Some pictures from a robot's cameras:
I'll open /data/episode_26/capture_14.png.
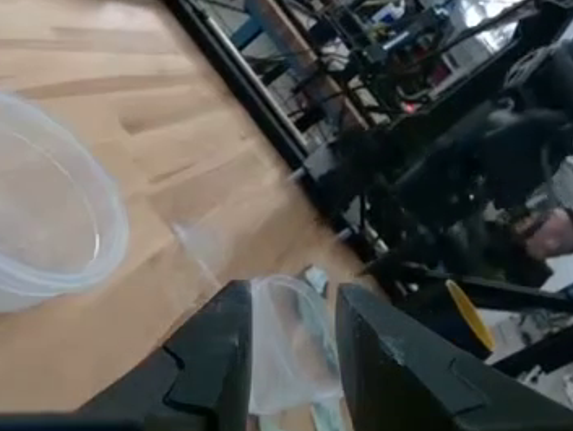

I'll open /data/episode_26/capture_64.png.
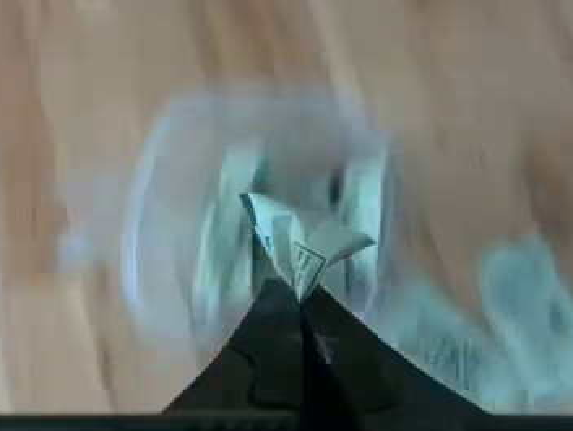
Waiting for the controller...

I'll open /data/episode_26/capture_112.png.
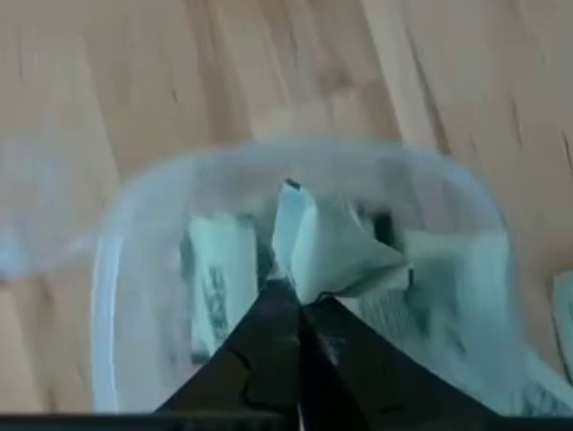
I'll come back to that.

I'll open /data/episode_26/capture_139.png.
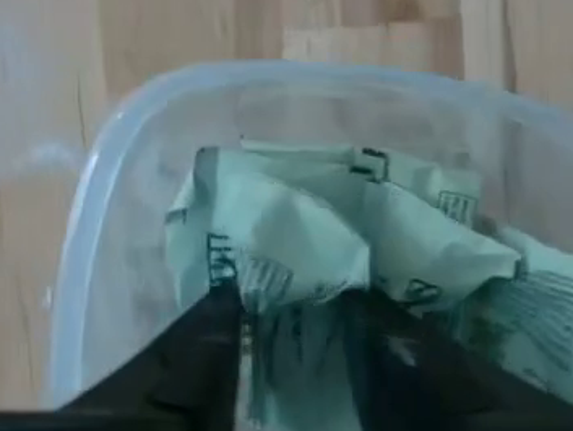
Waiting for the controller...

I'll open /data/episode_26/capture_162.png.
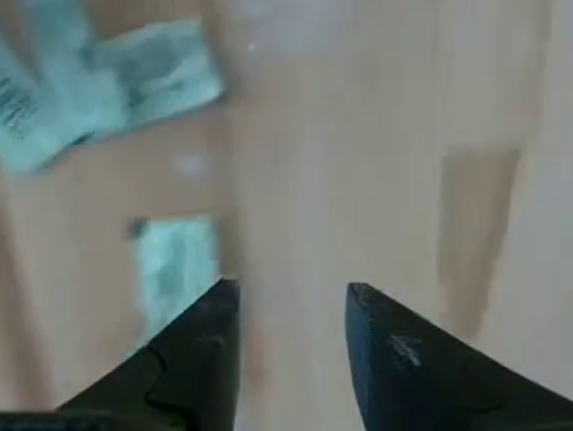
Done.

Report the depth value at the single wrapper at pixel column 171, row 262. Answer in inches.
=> approx. 8.7 inches
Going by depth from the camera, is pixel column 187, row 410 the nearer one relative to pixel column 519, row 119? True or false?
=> true
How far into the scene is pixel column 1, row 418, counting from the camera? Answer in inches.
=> approx. 1.3 inches
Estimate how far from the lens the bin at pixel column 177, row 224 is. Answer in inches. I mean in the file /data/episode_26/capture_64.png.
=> approx. 8.9 inches
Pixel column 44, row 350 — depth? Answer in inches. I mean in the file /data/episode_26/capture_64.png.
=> approx. 8.9 inches
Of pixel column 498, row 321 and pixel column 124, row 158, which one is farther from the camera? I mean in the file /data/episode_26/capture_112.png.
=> pixel column 124, row 158
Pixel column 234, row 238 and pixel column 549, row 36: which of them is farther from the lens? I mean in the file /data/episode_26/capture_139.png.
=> pixel column 549, row 36
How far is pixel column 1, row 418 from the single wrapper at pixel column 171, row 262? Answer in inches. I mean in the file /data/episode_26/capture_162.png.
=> approx. 7.4 inches
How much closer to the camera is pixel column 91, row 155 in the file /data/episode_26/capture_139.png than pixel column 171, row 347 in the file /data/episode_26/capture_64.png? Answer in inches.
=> 3.6 inches
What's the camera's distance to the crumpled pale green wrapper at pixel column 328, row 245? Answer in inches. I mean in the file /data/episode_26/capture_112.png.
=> approx. 4.3 inches
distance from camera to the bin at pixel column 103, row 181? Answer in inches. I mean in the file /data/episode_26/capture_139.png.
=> approx. 5.1 inches
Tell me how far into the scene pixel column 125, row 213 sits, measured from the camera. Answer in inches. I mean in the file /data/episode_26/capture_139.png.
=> approx. 5.1 inches
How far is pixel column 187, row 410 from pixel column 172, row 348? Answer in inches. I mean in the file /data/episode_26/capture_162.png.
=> approx. 0.5 inches
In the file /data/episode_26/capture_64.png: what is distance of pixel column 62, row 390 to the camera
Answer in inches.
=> approx. 8.7 inches
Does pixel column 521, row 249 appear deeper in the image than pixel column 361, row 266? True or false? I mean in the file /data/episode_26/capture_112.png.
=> true
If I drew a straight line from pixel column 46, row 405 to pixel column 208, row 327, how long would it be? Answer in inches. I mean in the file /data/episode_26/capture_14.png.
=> approx. 7.4 inches
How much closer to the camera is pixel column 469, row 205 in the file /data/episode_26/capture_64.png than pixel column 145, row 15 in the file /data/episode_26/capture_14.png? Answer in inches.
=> 16.7 inches
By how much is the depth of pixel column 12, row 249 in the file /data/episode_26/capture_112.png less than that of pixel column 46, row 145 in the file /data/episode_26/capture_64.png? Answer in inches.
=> 2.9 inches
